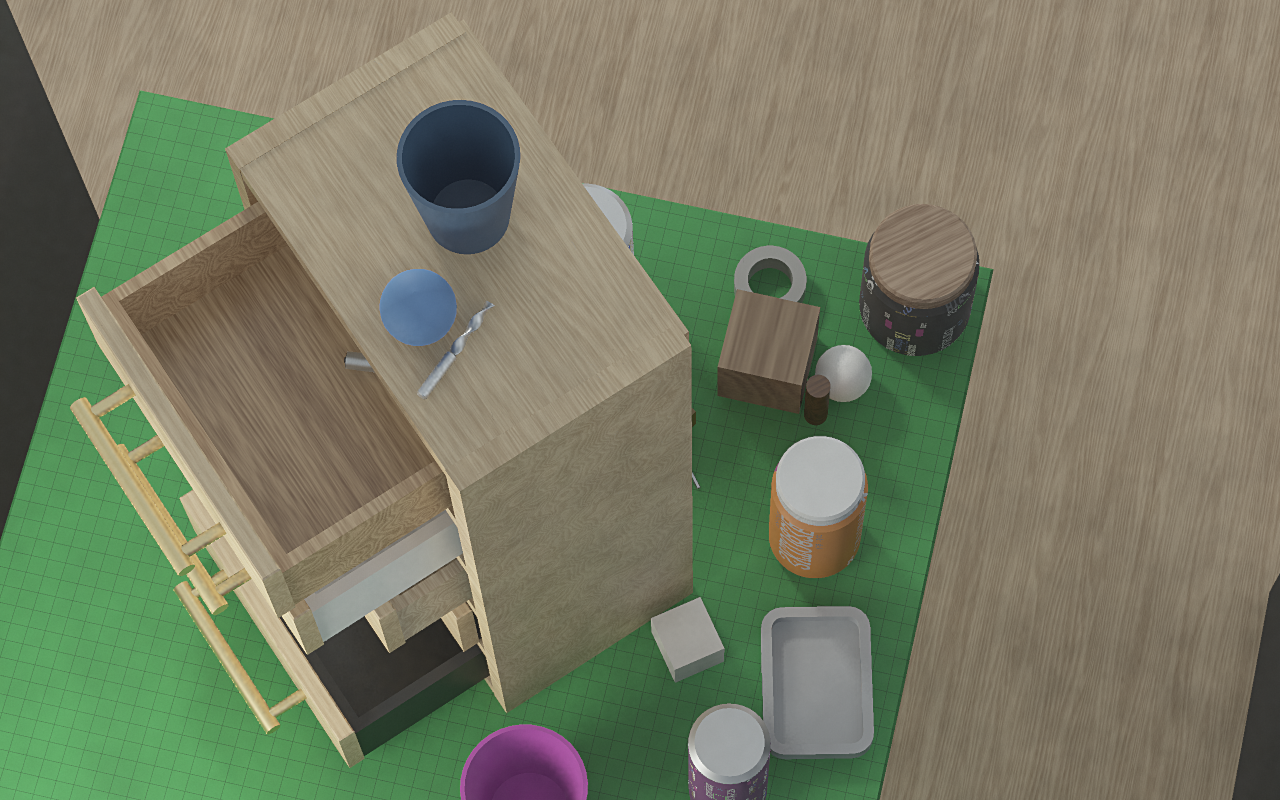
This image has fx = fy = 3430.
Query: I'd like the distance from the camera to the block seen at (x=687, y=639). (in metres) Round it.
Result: 2.3
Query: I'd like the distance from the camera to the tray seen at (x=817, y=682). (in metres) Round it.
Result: 2.4
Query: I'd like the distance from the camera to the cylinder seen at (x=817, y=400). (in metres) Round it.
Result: 2.4
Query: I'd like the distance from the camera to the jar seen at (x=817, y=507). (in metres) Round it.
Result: 2.3
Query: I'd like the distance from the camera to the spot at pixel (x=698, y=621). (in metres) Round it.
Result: 2.3
